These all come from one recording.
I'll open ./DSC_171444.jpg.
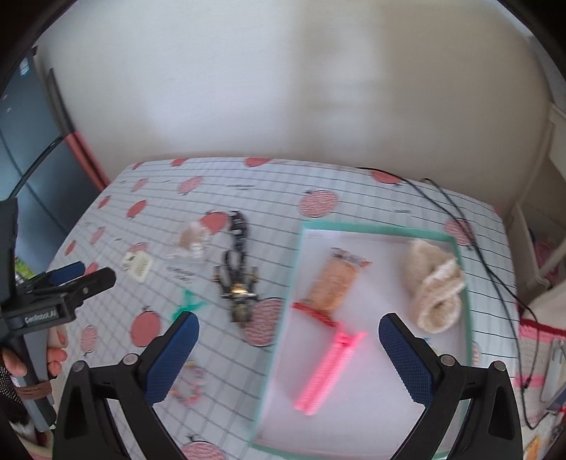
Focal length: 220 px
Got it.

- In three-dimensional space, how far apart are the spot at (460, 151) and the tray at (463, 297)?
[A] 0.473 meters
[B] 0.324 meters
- B
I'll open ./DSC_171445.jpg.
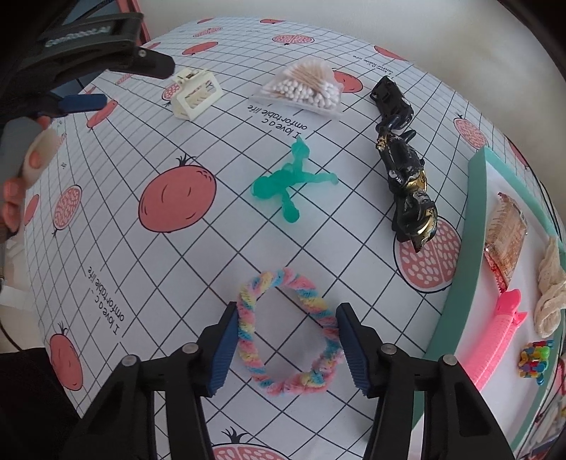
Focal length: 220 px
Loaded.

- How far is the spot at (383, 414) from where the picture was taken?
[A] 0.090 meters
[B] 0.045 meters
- B
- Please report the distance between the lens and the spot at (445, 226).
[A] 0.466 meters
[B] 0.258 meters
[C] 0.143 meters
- C
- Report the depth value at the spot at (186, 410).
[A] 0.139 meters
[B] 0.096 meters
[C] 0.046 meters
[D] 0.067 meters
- C
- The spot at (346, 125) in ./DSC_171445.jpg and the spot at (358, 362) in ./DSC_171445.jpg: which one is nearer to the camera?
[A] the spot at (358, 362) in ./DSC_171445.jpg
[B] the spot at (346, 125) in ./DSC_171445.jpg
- A
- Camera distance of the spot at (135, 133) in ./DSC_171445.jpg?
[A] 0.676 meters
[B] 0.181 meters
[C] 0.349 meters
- B
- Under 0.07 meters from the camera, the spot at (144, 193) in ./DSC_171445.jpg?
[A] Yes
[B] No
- B
